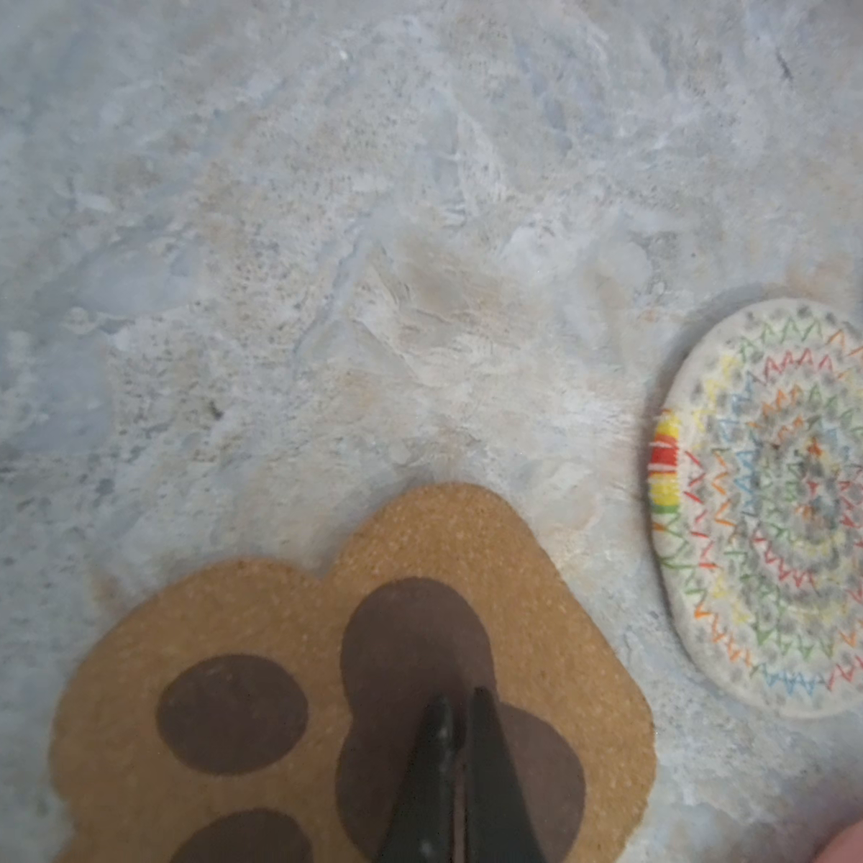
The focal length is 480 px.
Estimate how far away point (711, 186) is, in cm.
13.3
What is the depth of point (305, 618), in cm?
9.1
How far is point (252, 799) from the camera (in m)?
0.086
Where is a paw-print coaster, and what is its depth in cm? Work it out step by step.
Location: (239, 711)
Edge pixels: (75, 673), (626, 673)
Size in pixels = 626 - 75 = 551 px
Physical size ≈ 10.7 cm
Depth = focal length · physical size / size in pixels = 480 · 10.7 / 551 = 9.3 cm
